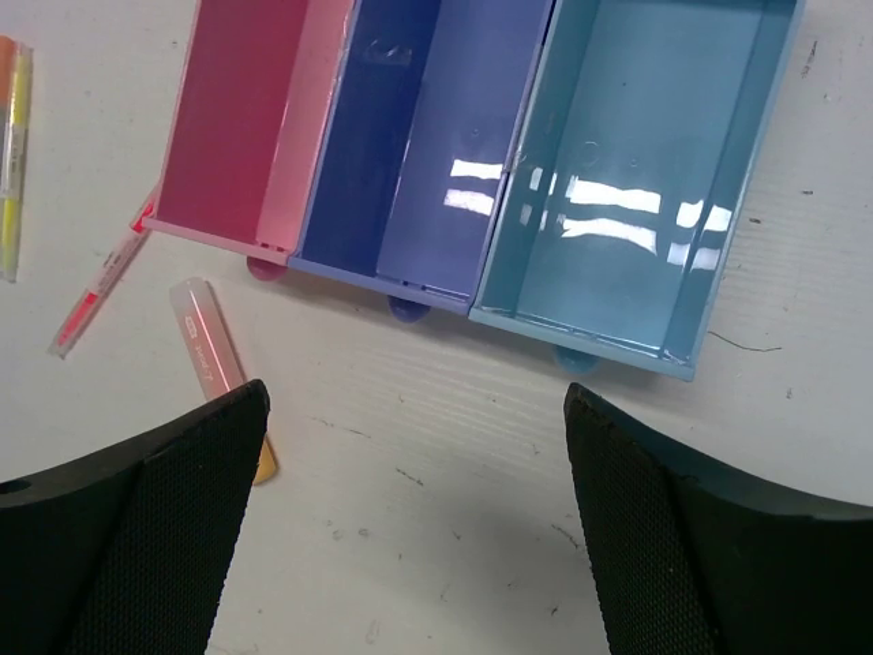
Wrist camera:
(1) Based on this wrist cam shot, is the thin pink pen at (126,251) left of where the TCP is now?
[A] Yes [B] No
Solution: A
(2) left/right distance from the fingertips to the light blue bin at (652,98)
[A] 10.0 centimeters left [B] 10.0 centimeters right
Solution: B
(3) How far in the gripper's pointing direction does the light blue bin at (652,98) lie beyond the fingertips?
[A] 20.9 centimeters [B] 14.6 centimeters [C] 10.2 centimeters [D] 7.1 centimeters
Solution: B
(4) How far ahead of the fingertips is the thin pink pen at (126,251), measured along the gripper's pointing direction?
[A] 10.4 centimeters [B] 15.6 centimeters [C] 6.9 centimeters
Solution: B
